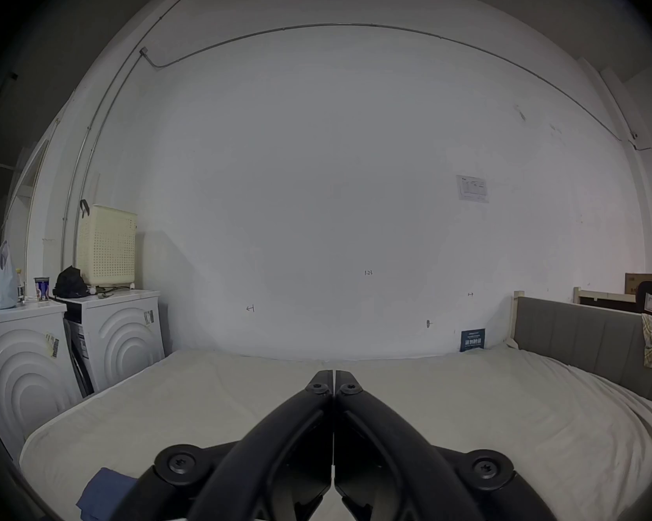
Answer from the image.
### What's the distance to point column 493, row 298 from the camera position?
Approximately 107.9 cm.

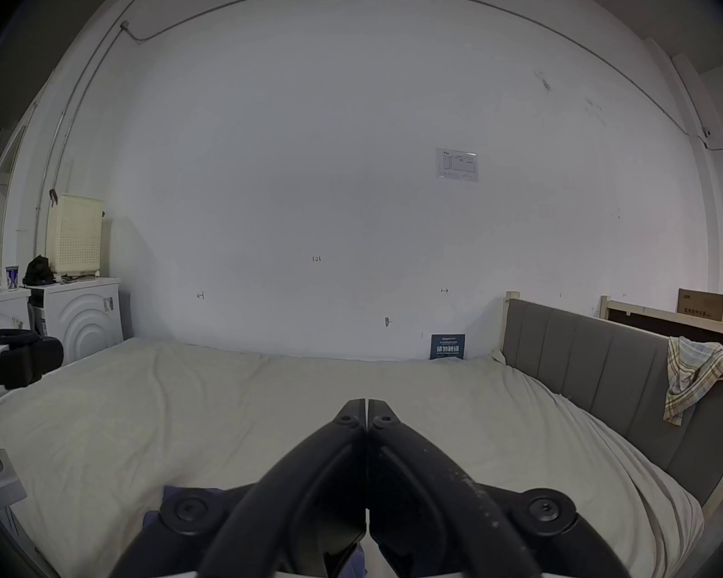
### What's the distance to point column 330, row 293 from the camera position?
Approximately 118.0 cm.

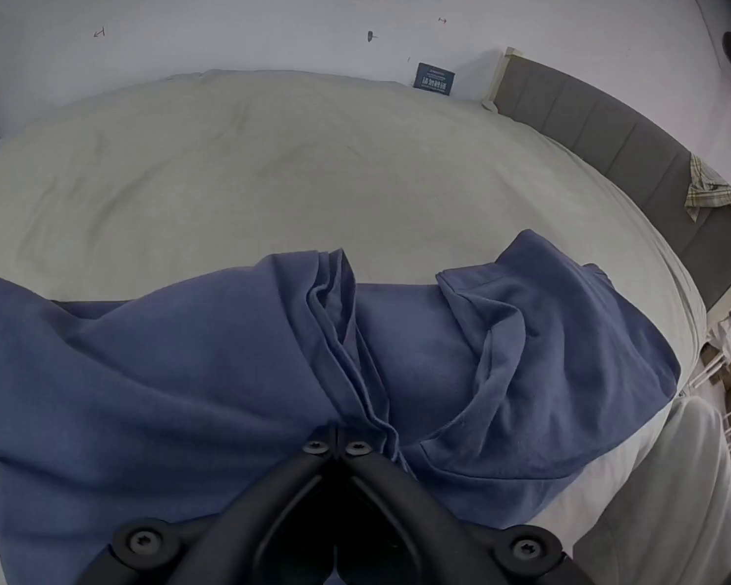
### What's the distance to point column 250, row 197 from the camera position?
Approximately 19.6 cm.

